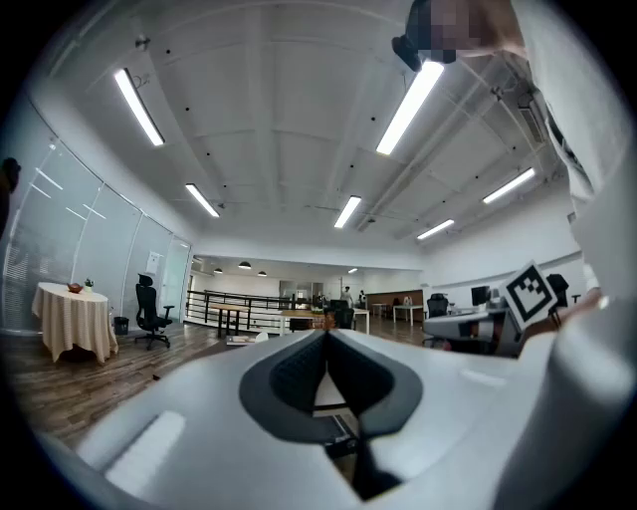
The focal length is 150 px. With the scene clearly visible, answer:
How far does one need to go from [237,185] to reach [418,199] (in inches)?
178.51

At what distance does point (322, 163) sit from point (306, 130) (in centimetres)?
80.0

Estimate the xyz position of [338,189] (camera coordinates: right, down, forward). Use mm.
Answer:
(383, -1521, 3291)

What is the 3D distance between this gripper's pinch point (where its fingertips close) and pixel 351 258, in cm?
458.2

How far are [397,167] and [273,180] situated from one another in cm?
270.0

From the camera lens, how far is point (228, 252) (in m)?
3.992

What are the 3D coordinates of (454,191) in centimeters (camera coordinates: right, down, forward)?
(311.9, -150.9, 270.8)

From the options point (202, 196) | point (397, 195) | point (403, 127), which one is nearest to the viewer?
point (403, 127)

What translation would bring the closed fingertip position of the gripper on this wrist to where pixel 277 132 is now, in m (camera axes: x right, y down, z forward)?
(-0.788, -2.175, 2.003)

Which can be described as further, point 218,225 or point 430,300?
point 218,225

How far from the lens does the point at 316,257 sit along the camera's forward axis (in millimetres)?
4415

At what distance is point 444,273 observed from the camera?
4.184m

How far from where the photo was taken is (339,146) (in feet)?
7.534

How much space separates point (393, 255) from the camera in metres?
4.899

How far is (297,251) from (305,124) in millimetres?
3175

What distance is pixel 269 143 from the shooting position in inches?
89.33

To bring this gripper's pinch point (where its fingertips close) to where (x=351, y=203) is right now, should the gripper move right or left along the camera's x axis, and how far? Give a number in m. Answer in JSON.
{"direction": "right", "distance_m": 0.523}

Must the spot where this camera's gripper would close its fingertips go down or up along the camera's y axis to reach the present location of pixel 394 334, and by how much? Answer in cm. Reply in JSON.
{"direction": "down", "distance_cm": 224.9}

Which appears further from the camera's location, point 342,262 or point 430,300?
point 342,262

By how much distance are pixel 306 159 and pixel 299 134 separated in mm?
564

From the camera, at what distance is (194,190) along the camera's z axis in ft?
6.904

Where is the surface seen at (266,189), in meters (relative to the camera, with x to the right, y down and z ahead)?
(-1.420, -1.668, 3.495)

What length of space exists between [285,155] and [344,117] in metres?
1.347

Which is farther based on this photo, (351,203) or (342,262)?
(342,262)

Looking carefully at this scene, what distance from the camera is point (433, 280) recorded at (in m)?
4.583

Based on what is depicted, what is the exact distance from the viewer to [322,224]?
4.761 metres

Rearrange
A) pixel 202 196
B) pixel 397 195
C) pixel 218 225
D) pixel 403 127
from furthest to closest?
pixel 218 225
pixel 397 195
pixel 202 196
pixel 403 127
